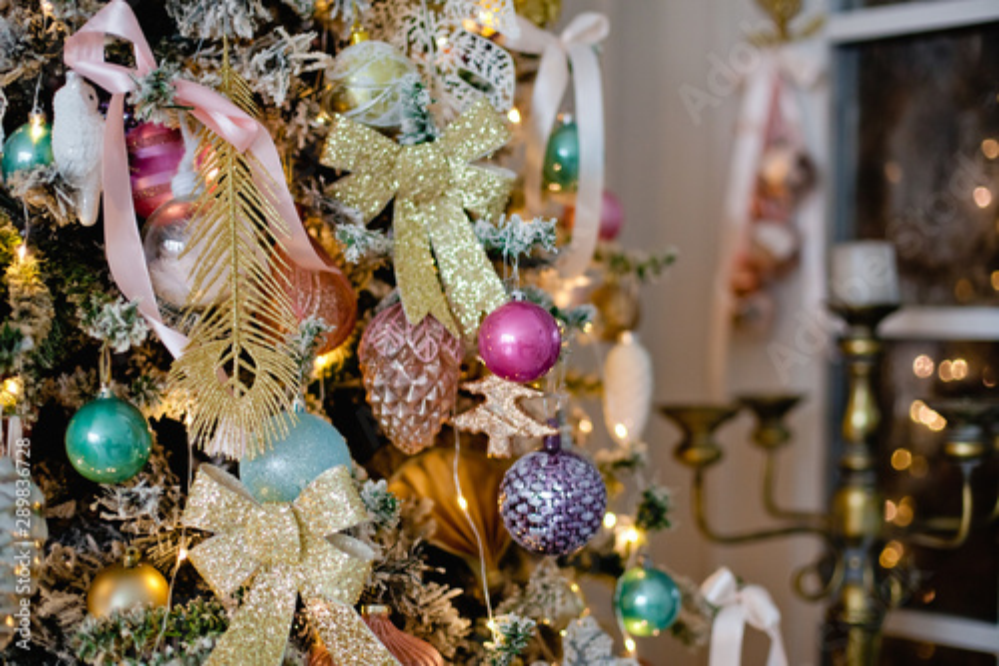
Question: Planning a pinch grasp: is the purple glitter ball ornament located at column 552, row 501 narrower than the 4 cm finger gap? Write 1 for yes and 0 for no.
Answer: 0

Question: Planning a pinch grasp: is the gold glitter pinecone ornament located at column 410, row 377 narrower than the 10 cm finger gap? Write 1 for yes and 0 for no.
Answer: 1

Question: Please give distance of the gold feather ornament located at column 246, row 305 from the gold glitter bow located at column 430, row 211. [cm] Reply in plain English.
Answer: About 13.9 cm.

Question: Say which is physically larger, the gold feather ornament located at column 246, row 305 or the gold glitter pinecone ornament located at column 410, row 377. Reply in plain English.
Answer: The gold feather ornament wins.

